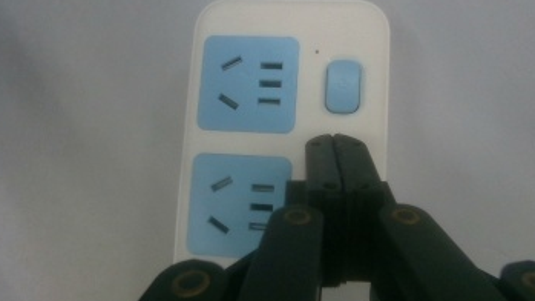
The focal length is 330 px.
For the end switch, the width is 12 mm.
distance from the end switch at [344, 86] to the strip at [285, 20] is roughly 32 mm
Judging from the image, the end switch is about 18 mm long.
